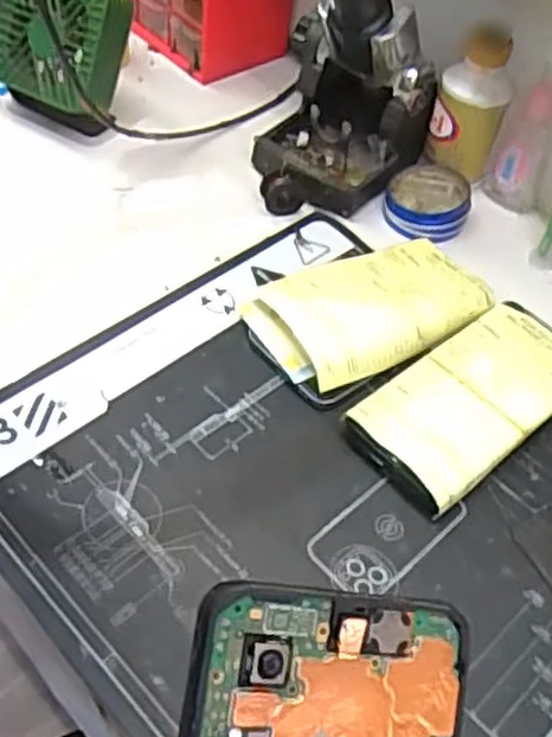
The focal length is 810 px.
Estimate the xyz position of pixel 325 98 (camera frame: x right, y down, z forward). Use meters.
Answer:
(0.037, -0.206, 0.624)

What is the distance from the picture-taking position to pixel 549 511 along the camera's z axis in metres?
0.467

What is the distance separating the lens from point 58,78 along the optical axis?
619 millimetres

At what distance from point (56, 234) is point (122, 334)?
20.3 centimetres

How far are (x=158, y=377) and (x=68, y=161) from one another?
0.227m

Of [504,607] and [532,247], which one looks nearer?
[504,607]

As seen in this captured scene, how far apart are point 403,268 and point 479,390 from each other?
113 mm

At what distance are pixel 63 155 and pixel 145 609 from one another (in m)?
0.374

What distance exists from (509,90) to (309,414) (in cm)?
29.2

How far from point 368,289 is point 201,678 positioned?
1.249 feet

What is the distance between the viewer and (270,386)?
19.74 inches

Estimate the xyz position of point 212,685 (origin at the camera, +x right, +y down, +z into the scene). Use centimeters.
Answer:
(-1.4, 7.1, 18.2)

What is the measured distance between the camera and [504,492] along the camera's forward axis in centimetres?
47.0

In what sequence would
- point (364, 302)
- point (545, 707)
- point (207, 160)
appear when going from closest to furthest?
point (545, 707) < point (364, 302) < point (207, 160)

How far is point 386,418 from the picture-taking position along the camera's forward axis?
472mm

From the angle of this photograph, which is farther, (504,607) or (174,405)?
(174,405)

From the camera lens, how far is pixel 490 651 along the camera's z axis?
412 mm

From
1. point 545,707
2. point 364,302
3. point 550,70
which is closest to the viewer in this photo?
point 545,707

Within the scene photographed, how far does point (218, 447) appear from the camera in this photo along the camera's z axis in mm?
471

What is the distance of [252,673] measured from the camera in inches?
7.22

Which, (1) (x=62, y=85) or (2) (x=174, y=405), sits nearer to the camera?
(2) (x=174, y=405)

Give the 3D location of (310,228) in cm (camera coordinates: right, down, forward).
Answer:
(2.5, -10.3, 59.9)

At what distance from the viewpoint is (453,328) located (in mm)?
527
